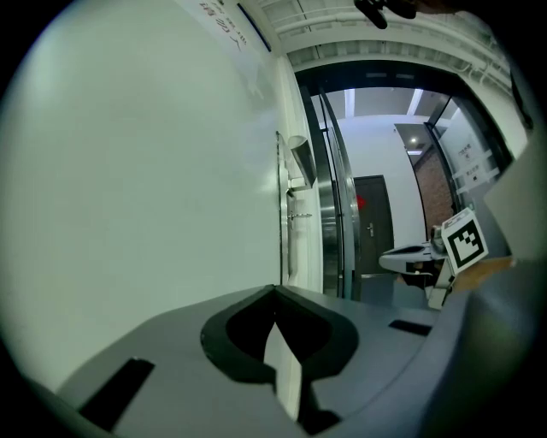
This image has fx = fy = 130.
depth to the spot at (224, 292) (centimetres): 10.5
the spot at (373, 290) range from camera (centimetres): 187.2
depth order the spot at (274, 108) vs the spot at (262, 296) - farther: spot at (274, 108)
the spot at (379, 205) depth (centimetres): 253.6
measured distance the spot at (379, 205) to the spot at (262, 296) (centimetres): 355.6
